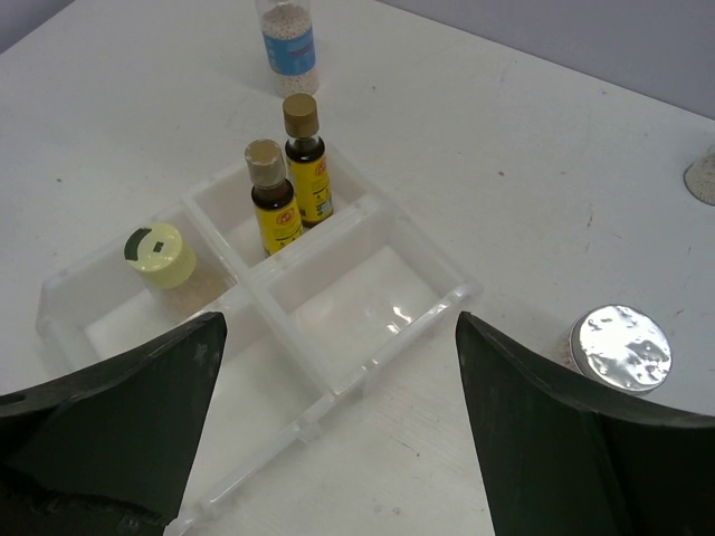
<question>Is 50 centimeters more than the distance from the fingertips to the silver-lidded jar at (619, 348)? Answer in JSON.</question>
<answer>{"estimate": true}</answer>
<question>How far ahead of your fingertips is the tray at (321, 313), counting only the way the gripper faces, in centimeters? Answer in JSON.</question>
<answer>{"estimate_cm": 17}</answer>
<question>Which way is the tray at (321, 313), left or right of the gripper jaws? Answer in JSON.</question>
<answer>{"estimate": "left"}</answer>
